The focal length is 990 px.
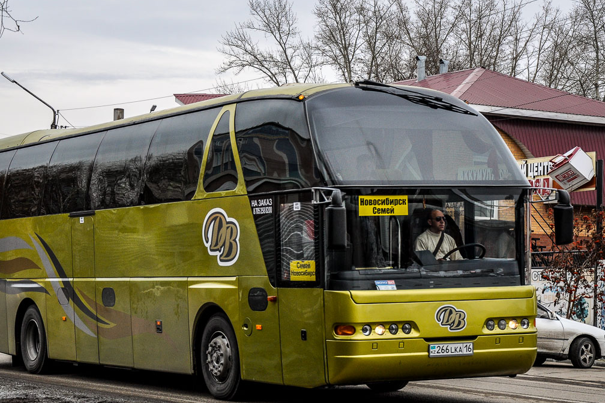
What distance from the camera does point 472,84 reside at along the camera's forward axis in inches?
1315

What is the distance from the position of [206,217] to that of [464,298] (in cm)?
327

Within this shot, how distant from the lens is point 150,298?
42.1 ft

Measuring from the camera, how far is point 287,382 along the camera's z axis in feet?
34.1

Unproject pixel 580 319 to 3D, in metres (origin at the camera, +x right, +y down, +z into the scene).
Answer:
(6.94, 2.96, 24.91)

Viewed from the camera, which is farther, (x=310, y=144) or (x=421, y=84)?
(x=421, y=84)

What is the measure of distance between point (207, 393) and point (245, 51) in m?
38.9

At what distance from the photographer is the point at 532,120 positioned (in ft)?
106

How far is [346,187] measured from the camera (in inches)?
391

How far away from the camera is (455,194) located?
10321 millimetres

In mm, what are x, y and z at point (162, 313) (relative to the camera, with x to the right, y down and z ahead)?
(-1776, 1426, 12582)

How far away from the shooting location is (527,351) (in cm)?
1051

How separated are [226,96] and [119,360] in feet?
13.4

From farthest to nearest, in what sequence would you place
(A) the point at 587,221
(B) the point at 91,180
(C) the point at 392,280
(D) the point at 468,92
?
(D) the point at 468,92, (A) the point at 587,221, (B) the point at 91,180, (C) the point at 392,280

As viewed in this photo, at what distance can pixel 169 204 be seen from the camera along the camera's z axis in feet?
40.7

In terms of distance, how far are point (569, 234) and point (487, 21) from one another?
39.8m

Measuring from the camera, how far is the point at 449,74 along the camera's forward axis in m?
36.4

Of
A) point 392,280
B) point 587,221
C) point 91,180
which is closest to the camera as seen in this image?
point 392,280

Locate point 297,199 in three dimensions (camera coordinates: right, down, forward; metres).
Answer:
(-0.05, -0.02, 10.27)

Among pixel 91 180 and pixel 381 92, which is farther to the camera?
pixel 91 180

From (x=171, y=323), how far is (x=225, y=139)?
2.52m

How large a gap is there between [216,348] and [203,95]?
125 feet

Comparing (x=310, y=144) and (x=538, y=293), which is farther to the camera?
(x=538, y=293)
